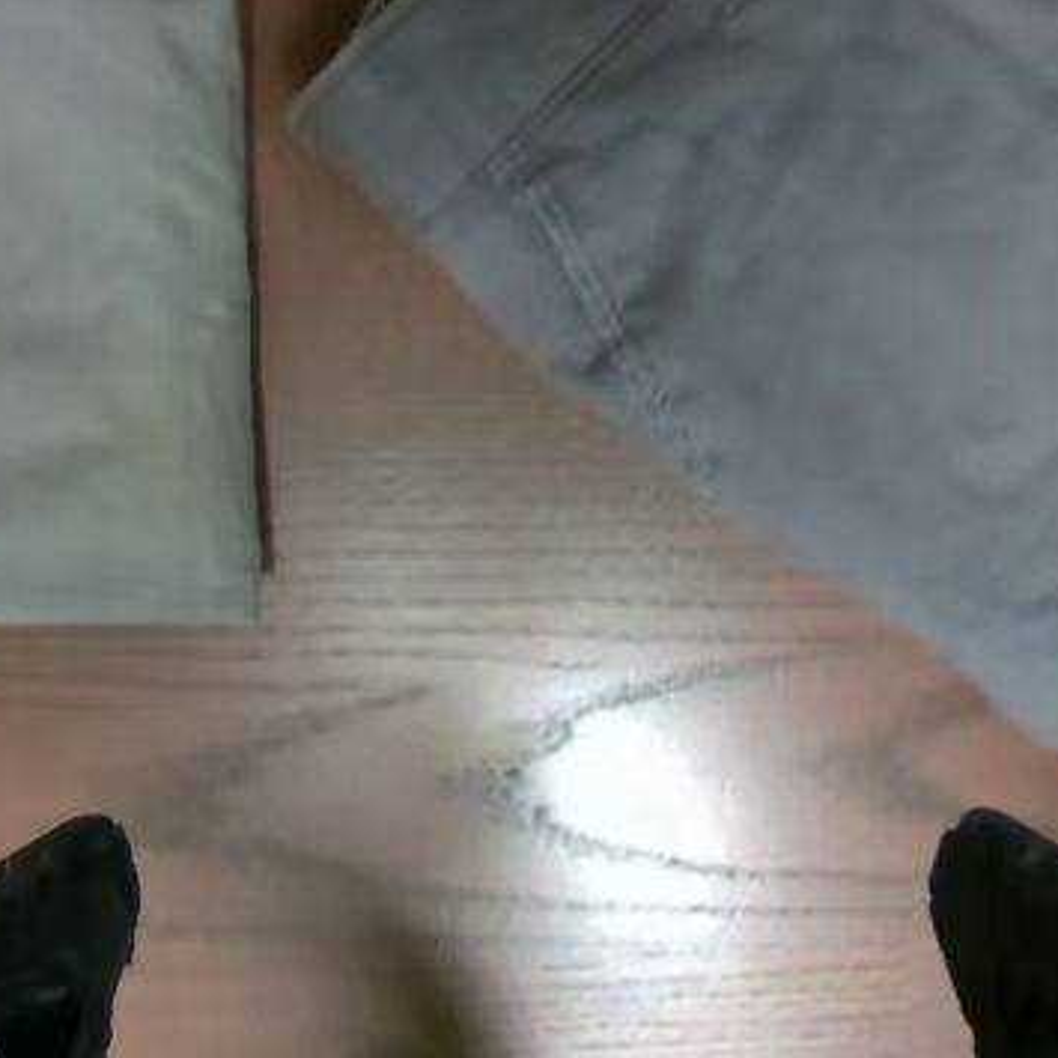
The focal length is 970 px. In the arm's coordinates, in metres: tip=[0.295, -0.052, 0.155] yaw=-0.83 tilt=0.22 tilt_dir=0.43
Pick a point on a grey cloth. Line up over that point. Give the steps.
Grey cloth: pixel (996, 257)
Spot straight below the gripper: (492, 493)
Offset right in the picture ≈ 0.130 m
Offset up in the picture ≈ 0.062 m
Picture right, in the arm's axes = (cos(yaw), sin(yaw)) = (cos(-0.83), sin(-0.83)) = (0.675, -0.738)
Picture up, in the arm's axes = (-sin(yaw), cos(yaw)) = (0.738, 0.675)
Move = offset right × picture right + offset up × picture up = 0.130 × (0.675, -0.738) + 0.062 × (0.738, 0.675) = (0.134, -0.054) m
Goal = tip + move = (0.295, -0.052) + (0.134, -0.054) = (0.429, -0.106) m
Length of the move = √(0.134² + (-0.054)²) = 0.144 m
Lined up to begin with (within 0.02 m)? 0.144 ≥ 0.02, so no
